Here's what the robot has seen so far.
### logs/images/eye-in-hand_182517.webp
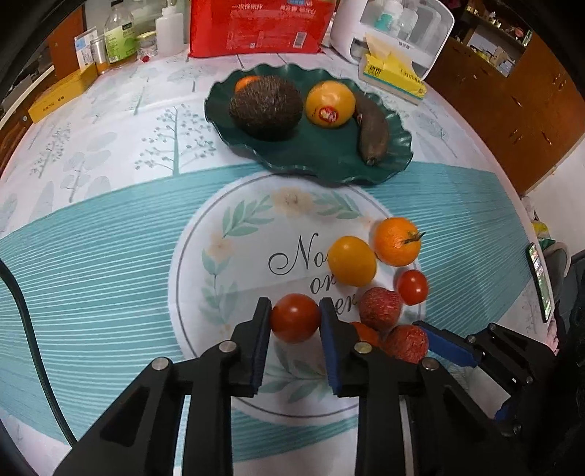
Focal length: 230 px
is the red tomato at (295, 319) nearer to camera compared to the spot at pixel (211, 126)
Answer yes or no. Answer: yes
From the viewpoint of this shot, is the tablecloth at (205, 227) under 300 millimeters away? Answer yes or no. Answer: yes
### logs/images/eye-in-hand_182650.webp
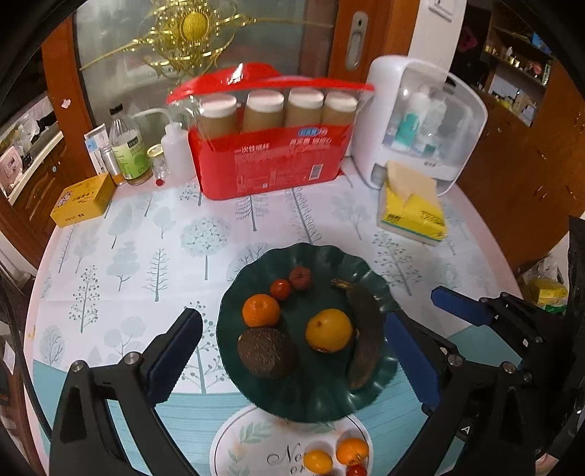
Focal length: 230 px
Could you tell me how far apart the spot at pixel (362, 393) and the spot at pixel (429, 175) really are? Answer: about 417 millimeters
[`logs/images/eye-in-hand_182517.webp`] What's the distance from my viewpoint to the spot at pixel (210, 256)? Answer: about 151 millimeters
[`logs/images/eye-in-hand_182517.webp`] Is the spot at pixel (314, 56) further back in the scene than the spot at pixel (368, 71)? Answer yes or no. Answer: yes
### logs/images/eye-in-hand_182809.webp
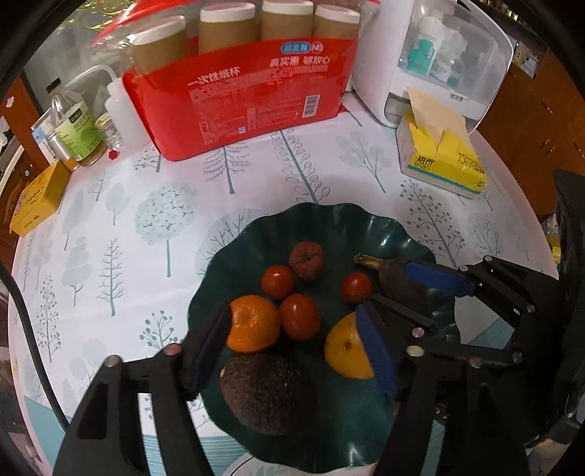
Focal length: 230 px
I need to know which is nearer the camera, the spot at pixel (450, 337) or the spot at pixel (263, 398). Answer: the spot at pixel (263, 398)
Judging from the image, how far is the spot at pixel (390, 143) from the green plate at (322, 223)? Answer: about 204 millimeters
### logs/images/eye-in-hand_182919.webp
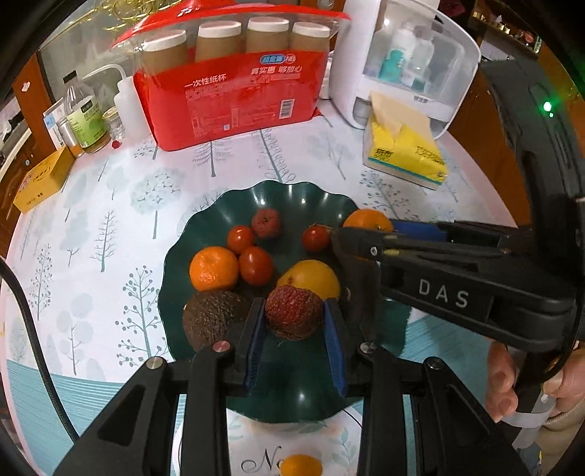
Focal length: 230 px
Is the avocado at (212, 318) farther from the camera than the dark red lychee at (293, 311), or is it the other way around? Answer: the avocado
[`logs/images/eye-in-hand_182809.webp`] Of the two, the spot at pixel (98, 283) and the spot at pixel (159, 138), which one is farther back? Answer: the spot at pixel (159, 138)
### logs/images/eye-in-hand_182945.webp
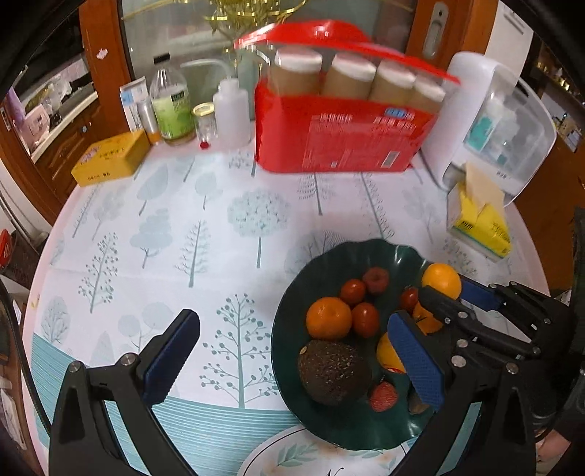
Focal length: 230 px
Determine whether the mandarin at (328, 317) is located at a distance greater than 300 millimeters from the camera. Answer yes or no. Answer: no
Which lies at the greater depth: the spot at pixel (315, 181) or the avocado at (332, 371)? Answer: the spot at pixel (315, 181)
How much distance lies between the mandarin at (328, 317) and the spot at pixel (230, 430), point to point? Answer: about 160 millimeters
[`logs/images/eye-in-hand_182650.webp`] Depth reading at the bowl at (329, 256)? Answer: about 328 millimeters
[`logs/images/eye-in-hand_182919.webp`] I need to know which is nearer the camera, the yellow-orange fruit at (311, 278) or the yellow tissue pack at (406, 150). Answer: the yellow-orange fruit
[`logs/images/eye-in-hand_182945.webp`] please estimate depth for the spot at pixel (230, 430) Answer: about 168 millimeters
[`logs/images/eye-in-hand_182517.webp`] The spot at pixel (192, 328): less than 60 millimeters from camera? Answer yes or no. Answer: no
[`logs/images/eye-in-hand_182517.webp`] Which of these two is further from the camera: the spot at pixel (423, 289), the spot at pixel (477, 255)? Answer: the spot at pixel (477, 255)
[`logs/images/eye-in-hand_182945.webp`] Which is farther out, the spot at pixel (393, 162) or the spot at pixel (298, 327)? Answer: the spot at pixel (393, 162)
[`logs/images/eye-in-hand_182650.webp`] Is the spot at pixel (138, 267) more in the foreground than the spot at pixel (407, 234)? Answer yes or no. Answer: yes
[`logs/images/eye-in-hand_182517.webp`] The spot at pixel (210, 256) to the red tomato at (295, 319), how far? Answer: about 79 millimeters
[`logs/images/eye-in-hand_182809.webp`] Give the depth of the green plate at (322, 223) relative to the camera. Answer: about 210 millimeters
